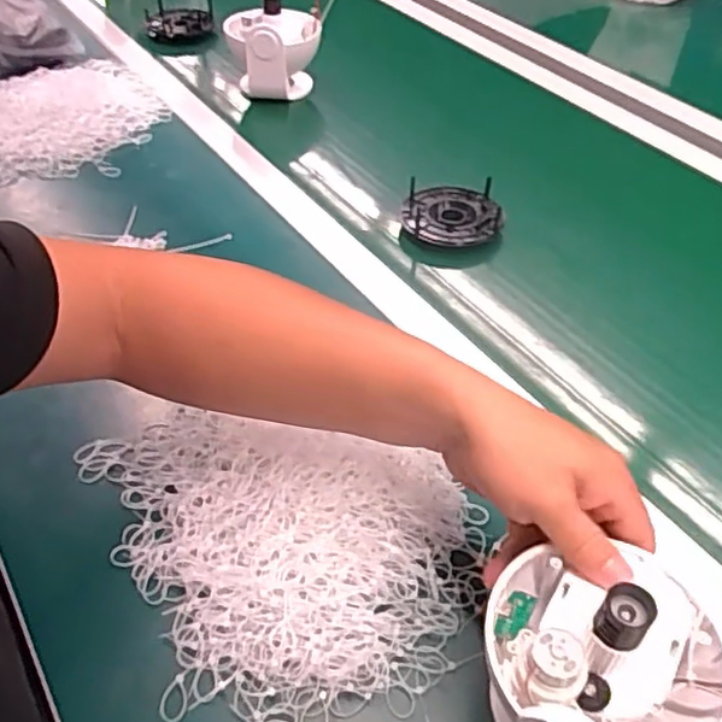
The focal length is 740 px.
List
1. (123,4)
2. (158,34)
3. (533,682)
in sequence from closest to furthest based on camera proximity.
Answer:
(533,682) < (158,34) < (123,4)

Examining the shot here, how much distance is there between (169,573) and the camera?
0.449m

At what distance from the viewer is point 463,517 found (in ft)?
1.590

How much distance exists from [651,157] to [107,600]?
2.510 feet

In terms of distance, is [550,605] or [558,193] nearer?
[550,605]

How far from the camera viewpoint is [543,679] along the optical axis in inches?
12.83

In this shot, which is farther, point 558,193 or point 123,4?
point 123,4

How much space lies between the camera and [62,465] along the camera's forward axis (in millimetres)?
528

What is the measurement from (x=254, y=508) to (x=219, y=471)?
1.55 inches

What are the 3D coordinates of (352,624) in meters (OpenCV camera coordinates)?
(-0.005, 0.154, 0.422)

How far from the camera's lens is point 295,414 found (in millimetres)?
433

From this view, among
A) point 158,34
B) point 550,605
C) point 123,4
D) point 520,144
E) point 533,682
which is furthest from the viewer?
point 123,4

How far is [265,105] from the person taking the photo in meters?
0.941

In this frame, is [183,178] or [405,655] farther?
[183,178]

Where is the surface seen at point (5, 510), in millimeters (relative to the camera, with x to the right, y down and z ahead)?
(-244, 103, 501)

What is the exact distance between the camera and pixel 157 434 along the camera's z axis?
533 mm

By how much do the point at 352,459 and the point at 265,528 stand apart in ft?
0.240

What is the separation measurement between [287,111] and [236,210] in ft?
0.702

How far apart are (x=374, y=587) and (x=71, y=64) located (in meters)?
0.820

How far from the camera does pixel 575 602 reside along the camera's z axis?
15.05 inches

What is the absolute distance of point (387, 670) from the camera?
41.3 centimetres

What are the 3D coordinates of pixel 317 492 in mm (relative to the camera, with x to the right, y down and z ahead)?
(-28, 85, 469)

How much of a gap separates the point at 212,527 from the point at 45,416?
18.1cm
